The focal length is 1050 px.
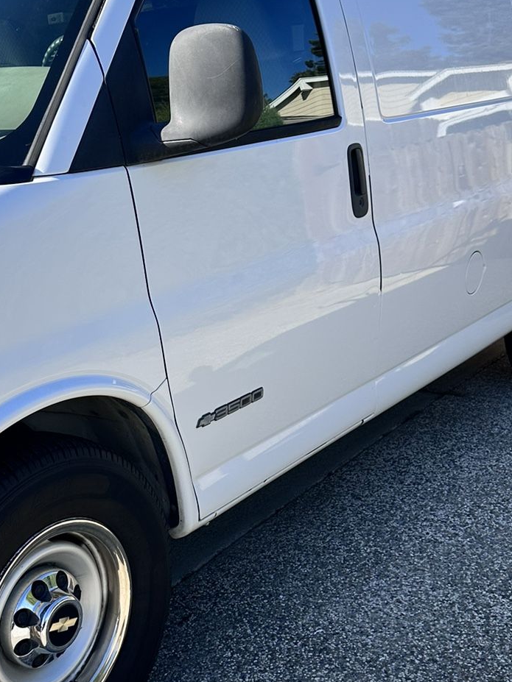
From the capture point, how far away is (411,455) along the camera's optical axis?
489 cm

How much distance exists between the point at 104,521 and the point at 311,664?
969 mm

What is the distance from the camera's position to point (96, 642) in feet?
9.18

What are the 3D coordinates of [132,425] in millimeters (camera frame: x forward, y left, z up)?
(2817, 332, -228)

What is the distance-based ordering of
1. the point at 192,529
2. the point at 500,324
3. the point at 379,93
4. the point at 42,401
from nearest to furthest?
the point at 42,401
the point at 192,529
the point at 379,93
the point at 500,324

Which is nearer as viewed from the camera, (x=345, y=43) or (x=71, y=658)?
(x=71, y=658)

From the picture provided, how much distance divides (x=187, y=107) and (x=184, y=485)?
3.43 ft

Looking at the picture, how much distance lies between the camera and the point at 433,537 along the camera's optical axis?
4068 mm

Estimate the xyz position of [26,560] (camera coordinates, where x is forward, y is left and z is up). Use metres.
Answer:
(2.50, 0.55, -0.53)

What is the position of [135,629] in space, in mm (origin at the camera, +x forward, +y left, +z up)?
(2848, 327, -784)

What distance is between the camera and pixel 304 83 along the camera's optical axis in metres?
3.34

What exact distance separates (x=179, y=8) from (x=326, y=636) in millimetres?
1981

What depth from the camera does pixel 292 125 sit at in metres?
3.24

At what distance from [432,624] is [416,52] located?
81.2 inches

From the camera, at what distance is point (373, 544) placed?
4014 mm

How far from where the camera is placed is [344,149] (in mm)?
3477

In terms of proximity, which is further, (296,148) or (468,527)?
(468,527)

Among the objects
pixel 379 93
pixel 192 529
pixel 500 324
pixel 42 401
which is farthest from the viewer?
pixel 500 324

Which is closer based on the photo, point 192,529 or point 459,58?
point 192,529

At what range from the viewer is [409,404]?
560 cm

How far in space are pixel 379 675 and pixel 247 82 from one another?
1.78m

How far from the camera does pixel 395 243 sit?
378 cm

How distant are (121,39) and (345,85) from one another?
3.43 ft
